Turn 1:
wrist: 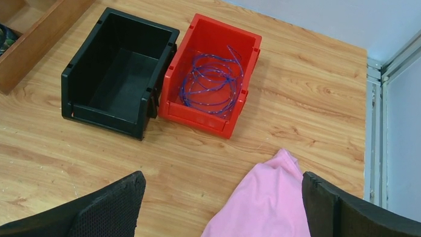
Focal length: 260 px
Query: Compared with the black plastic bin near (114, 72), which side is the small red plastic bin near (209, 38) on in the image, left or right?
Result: Right.
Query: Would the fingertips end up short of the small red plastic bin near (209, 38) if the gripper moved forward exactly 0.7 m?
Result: No.
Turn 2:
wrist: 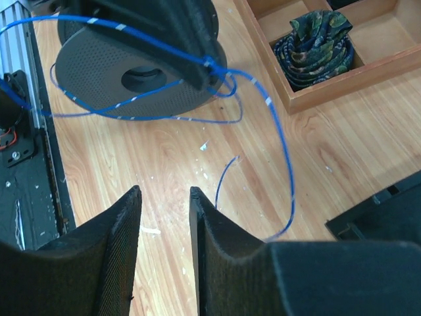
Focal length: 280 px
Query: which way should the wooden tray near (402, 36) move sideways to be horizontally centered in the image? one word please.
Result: Left.
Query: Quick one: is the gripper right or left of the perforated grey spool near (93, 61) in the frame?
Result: Right.
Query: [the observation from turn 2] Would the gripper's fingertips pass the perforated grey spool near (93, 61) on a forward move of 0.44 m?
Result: Yes.
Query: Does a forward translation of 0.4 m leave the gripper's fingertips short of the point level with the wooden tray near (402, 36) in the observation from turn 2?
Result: No.
